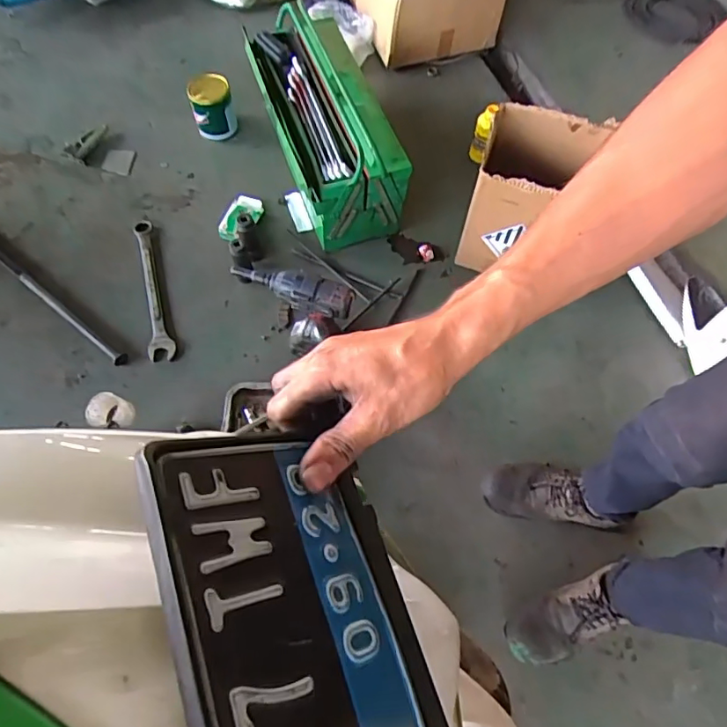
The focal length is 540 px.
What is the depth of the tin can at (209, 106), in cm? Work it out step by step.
Edge pixels: (203, 73), (223, 140)
True size parallel to the image plane ≈ 17.9 cm
Apparent size = √((223 - 203)² + (140 - 73)²) = 70 px
Depth = focal length × true size / apparent size = 540 × 17.9 / 70 = 138.1 cm
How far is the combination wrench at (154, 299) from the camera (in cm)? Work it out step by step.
Edge pixels: (145, 220), (161, 358)
True size parallel to the image plane ≈ 32.0 cm
Apparent size = √((161 - 145)² + (358 - 220)²) = 139 px
Depth = focal length × true size / apparent size = 540 × 32.0 / 139 = 124.3 cm
